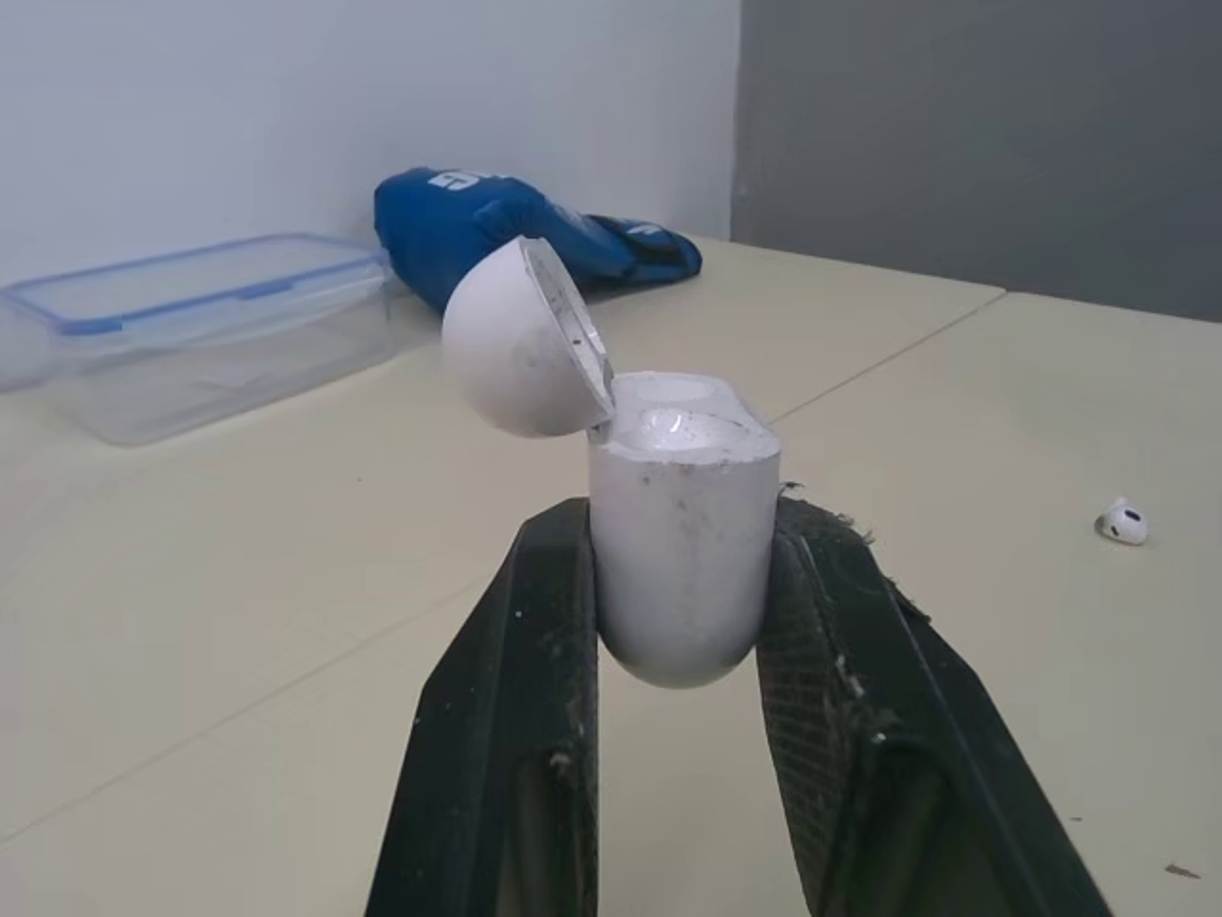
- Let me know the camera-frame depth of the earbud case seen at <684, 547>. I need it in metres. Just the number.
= 0.074
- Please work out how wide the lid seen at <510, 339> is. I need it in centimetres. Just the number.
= 1.5
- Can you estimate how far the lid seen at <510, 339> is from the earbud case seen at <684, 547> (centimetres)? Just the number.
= 2.6
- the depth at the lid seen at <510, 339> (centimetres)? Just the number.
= 7.1
